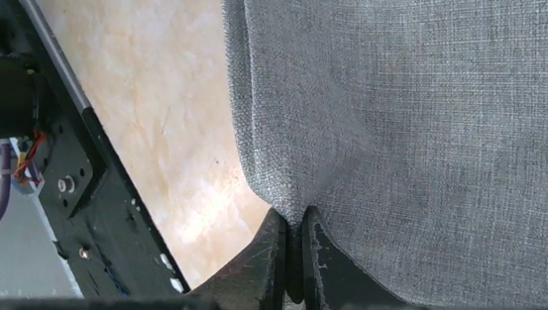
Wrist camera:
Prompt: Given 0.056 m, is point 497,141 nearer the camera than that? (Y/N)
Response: N

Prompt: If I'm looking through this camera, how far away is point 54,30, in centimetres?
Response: around 34.3 cm

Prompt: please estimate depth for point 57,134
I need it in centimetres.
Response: around 33.6 cm

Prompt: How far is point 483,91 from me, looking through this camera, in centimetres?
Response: around 14.2 cm

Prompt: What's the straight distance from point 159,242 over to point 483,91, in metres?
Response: around 0.222 m

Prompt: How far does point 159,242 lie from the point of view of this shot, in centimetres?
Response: around 28.9 cm

